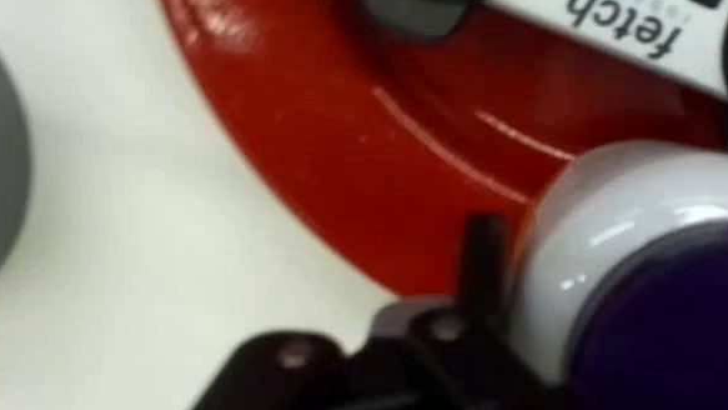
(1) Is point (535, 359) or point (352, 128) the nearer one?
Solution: That's point (535, 359).
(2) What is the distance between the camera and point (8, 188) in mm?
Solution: Around 259 mm.
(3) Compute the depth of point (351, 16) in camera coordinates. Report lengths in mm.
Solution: Somewhere near 227 mm.
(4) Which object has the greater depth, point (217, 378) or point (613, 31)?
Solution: Probably point (613, 31).
